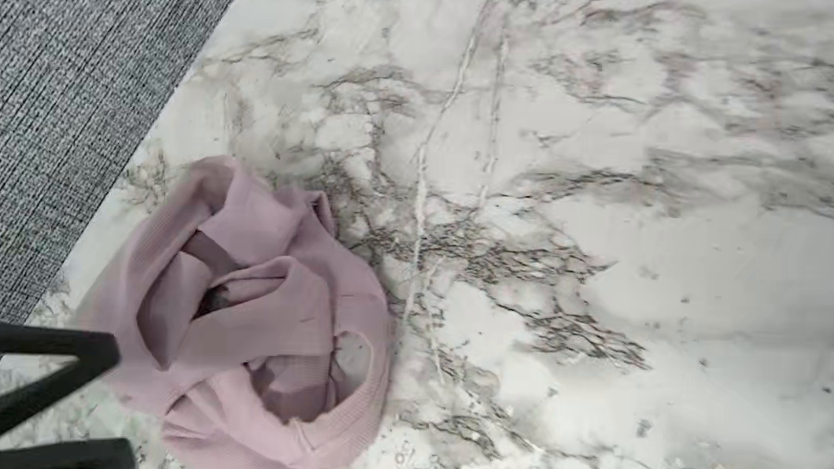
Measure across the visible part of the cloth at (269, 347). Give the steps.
True span ≈ 19.4 cm
Edges: (148, 218), (364, 448)
Span in the image = √((364 − 148)² + (448 − 218)²) = 316 px
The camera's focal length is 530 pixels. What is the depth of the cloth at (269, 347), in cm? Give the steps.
Distance = focal length × true span ÷ span in the image = 530 × 19.4 ÷ 316 = 32.5 cm
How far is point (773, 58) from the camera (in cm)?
30.5
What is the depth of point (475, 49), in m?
0.408
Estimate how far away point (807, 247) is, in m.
0.260
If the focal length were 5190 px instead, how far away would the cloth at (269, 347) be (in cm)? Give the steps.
Distance = focal length × true span ÷ span in the image = 5190 × 19.4 ÷ 316 = 318.6 cm
